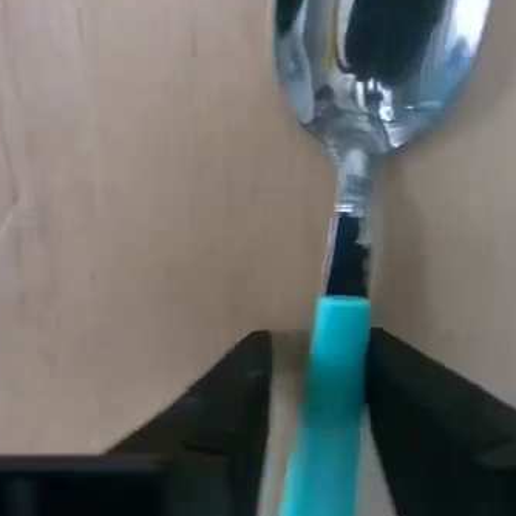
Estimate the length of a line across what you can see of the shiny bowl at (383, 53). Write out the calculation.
True size ~ 3.5 cm
Opposite edges: (277, 69), (470, 69)
Apparent size = 470 - 277 = 193 px
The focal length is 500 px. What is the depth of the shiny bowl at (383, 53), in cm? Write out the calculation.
Depth = focal length * true size / apparent size = 500 * 3.5 / 193 = 9.1 cm
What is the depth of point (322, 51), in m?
0.088
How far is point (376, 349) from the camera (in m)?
0.094
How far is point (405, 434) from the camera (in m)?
0.080
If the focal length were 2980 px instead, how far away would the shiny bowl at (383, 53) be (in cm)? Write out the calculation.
Depth = focal length * true size / apparent size = 2980 * 3.5 / 193 = 54.0 cm
